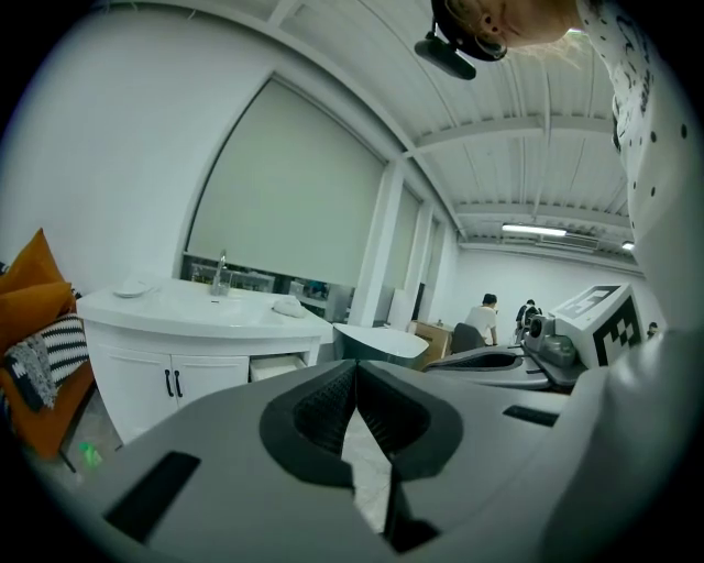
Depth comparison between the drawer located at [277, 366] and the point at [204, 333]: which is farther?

The drawer located at [277, 366].

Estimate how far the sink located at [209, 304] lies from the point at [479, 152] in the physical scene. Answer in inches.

About 113.0 in.

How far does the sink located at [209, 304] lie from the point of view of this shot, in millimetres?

About 650 mm.

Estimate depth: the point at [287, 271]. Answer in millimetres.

About 1232 mm.

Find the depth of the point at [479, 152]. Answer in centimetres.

About 141.1 cm.

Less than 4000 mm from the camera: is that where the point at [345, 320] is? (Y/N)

Y.

